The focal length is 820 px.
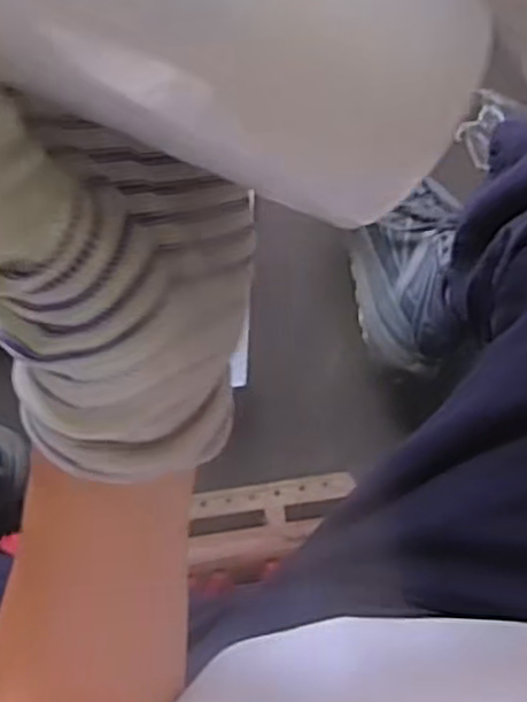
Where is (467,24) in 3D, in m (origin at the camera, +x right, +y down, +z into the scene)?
(0.035, -0.057, 0.148)

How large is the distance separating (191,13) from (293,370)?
68.2 centimetres

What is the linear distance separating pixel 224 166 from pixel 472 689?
7.60 inches

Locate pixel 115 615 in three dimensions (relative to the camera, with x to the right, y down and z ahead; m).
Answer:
(-0.046, 0.080, 0.250)

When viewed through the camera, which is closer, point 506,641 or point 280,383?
point 506,641

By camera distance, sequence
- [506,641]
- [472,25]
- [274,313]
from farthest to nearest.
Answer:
1. [274,313]
2. [506,641]
3. [472,25]

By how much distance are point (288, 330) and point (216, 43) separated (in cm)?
66.5

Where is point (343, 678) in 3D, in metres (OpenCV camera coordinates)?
(0.027, 0.113, 0.293)

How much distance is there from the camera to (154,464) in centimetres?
20.7

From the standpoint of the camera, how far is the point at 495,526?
43.6 cm

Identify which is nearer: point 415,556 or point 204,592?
point 415,556

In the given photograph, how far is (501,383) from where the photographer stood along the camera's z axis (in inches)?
18.39

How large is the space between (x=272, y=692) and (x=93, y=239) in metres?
0.202

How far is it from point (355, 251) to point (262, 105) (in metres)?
0.646

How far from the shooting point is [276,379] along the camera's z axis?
0.817 meters

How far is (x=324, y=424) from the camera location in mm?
833

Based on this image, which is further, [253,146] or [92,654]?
[92,654]

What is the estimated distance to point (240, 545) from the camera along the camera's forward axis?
0.572m

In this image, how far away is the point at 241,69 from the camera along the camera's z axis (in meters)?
0.150

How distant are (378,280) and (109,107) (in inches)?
25.45

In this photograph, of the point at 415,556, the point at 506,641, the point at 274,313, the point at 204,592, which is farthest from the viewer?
the point at 274,313

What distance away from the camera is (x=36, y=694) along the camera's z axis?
271 mm

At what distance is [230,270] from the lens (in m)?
0.196
